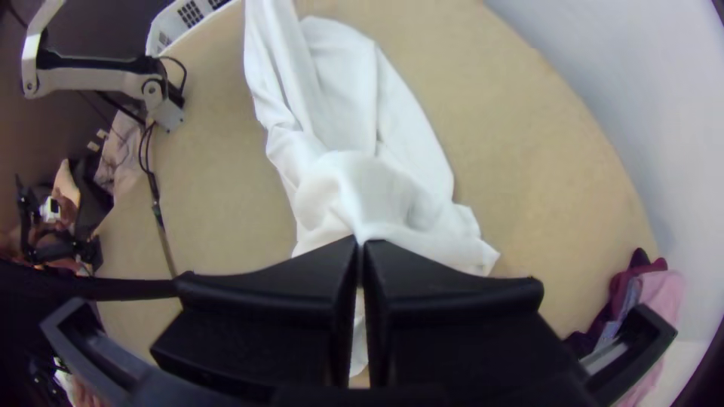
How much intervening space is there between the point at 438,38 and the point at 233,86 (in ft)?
1.255

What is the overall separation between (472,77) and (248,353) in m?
0.433

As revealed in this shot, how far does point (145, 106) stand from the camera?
0.336 m

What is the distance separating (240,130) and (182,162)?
133 millimetres

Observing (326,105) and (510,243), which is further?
(326,105)

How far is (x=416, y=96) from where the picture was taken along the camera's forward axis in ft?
1.207

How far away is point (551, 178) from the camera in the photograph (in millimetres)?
306

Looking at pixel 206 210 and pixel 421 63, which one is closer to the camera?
pixel 206 210

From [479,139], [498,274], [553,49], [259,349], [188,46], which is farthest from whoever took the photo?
[188,46]

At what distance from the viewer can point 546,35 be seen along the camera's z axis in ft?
1.204

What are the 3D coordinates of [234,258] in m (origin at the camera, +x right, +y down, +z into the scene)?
(-0.180, 0.122, 0.319)

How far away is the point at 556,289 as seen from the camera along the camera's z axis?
25.7 centimetres

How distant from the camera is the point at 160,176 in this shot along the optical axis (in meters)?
0.378

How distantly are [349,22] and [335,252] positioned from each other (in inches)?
18.84

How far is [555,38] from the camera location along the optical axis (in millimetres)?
352

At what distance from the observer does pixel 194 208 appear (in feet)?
1.148

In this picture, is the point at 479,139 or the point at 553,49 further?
the point at 553,49

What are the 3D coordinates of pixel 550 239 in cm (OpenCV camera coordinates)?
(25.8, 9.2, 28.0)

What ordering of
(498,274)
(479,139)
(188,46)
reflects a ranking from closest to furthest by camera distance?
(498,274)
(479,139)
(188,46)

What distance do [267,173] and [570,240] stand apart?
45.2 centimetres

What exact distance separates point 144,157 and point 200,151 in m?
0.175

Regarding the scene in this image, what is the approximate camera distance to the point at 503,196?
1.011 ft

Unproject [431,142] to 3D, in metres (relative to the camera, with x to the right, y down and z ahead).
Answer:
(0.091, -0.040, 0.332)
